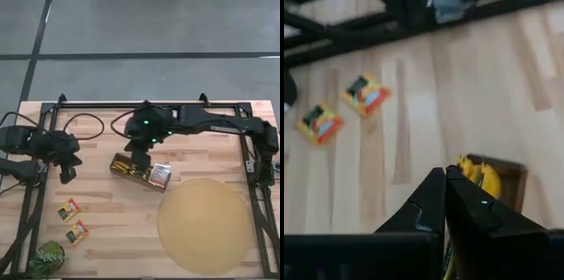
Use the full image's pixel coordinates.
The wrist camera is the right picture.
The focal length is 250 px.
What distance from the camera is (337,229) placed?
37.7 centimetres

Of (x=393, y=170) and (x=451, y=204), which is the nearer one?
(x=451, y=204)

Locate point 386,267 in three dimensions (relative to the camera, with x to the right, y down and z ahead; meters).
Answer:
(-0.005, 0.017, 0.034)

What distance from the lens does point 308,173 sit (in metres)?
0.423

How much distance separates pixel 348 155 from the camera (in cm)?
42.0

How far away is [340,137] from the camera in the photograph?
1.432ft

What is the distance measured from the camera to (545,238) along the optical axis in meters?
0.037

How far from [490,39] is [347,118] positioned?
29.0 cm

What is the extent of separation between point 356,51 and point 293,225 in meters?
0.338

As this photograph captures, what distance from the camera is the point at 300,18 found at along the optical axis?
43.4 cm

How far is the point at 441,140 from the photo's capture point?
394mm

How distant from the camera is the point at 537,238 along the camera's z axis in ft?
0.127

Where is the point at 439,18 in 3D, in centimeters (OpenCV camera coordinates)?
(2.9, -22.2, 46.0)

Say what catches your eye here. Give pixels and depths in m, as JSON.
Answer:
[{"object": "yellow sachets", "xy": [479, 175], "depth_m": 0.288}]

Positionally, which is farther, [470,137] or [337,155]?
[337,155]

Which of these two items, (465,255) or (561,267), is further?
(465,255)

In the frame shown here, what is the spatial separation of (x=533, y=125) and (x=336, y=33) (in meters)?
0.380

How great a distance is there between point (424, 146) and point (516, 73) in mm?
192
